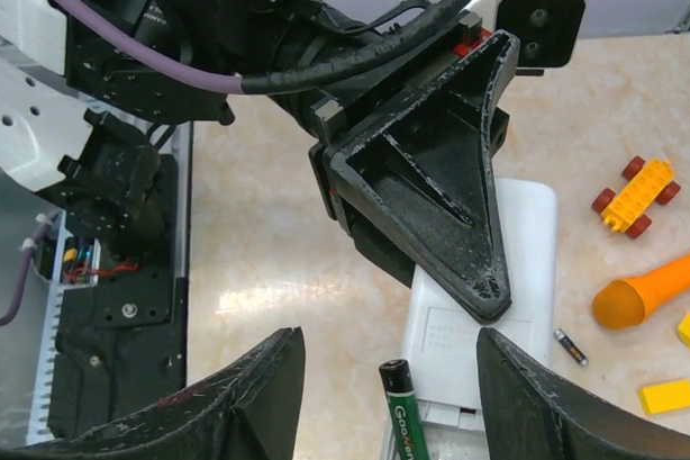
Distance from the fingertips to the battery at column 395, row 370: 0.019 m.
